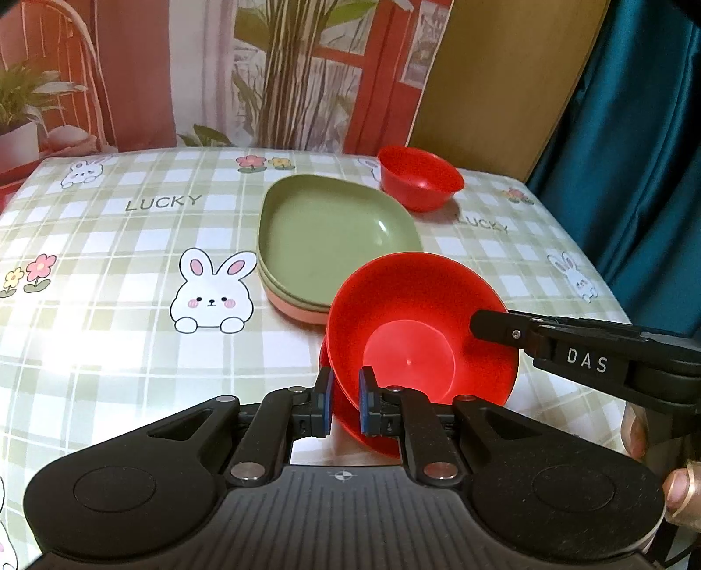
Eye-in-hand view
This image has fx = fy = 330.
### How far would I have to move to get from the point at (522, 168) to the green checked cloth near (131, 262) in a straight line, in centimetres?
Just about 66.5 centimeters.

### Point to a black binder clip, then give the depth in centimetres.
I can't find the black binder clip in this picture.

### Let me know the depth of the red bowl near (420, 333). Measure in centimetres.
It's 20.7 centimeters away.

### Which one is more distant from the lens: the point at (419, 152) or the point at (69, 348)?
the point at (419, 152)

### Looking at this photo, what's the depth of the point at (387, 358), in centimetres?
Approximately 19.7 centimeters.

